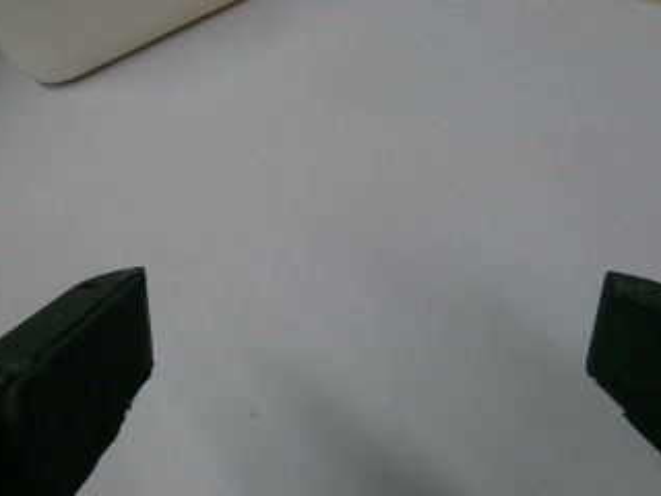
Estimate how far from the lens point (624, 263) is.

Its depth is about 18 cm.

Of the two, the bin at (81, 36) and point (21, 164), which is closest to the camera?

It looks like point (21, 164) is nearer.

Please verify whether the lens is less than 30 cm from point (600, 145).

yep

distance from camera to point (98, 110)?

Looks like 32 cm.

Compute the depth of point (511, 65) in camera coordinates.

I'd say 28 cm.

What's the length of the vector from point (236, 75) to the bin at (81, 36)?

13 cm

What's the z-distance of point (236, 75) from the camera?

33 cm from the camera.

